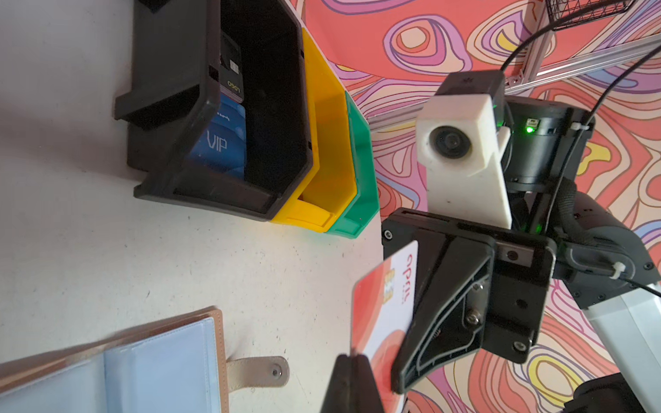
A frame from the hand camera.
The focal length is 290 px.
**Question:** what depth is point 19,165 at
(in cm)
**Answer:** about 15.0 cm

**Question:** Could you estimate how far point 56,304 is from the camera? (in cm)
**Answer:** about 15.3 cm

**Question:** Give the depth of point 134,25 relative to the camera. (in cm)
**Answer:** about 21.7 cm

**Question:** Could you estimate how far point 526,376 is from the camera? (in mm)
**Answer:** about 661 mm

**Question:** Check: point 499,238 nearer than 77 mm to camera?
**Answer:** no

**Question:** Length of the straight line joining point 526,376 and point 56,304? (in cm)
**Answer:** about 85.3 cm

